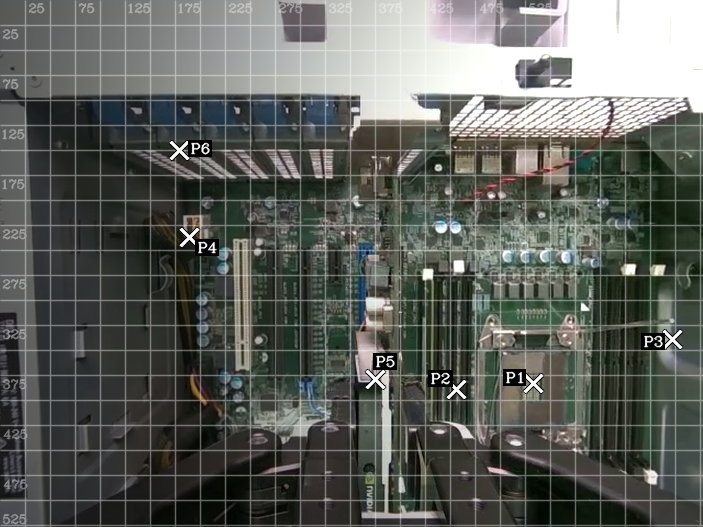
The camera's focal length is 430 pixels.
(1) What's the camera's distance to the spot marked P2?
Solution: 299 mm
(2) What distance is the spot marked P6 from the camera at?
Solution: 196 mm
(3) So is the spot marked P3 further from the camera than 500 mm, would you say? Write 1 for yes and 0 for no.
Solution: 0
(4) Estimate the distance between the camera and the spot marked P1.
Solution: 302 mm
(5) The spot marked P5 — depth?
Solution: 139 mm
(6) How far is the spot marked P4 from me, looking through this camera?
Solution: 252 mm
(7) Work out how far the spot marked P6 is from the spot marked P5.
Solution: 136 mm
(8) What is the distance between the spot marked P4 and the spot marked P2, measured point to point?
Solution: 202 mm
